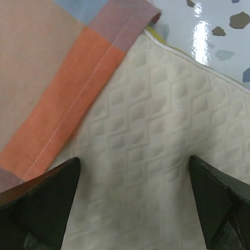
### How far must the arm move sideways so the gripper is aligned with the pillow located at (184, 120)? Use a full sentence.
The lateral shift required before the jaws line up with the pillow located at (184, 120) is 1.4 inches to the right.

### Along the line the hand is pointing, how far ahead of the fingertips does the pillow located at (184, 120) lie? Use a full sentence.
The gripper's remaining advance to be level with the pillow located at (184, 120) is 0.8 inches.

